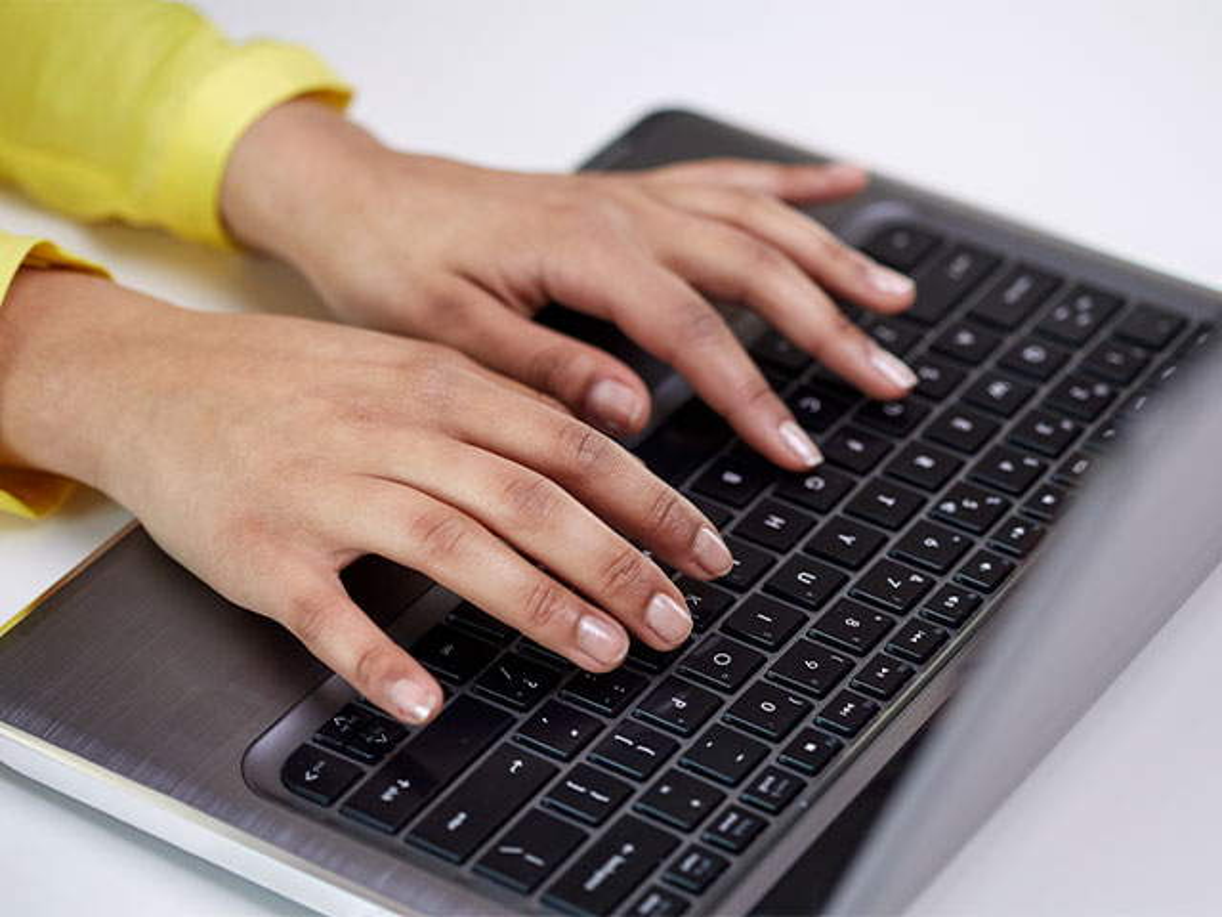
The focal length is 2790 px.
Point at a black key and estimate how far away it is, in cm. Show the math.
Location: (426, 765)
Edge pixels: (358, 820), (495, 707)
Span in pixels = √((495 - 358)² + (820 - 707)²) = 178 px
Real span ≈ 3.8 cm
Depth = focal length · real span / span in pixels = 2790 · 3.8 / 178 = 59.6 cm
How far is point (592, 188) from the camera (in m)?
0.76
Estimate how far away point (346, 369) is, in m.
0.67
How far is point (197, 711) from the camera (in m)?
0.62
